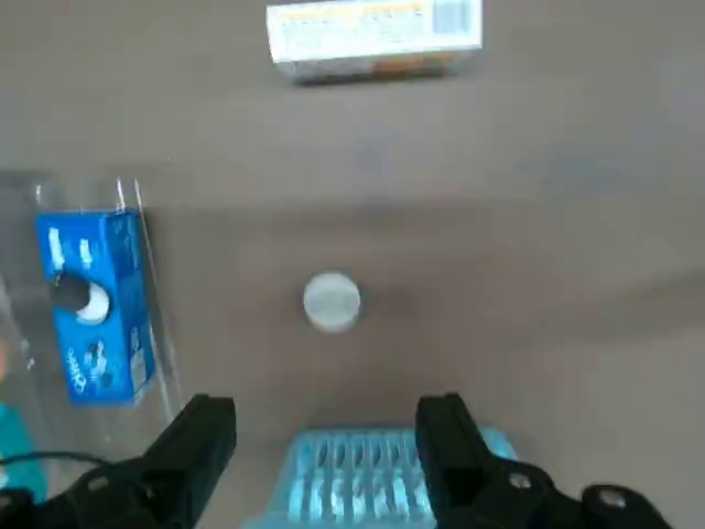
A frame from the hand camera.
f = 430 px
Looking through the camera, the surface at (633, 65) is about 40.3 cm away.
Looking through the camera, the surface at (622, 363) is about 48.0 cm away.
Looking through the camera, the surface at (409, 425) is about 49.9 cm away.
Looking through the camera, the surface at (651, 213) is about 43.8 cm away.
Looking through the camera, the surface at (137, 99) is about 41.2 cm away.
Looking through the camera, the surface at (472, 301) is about 46.3 cm away.
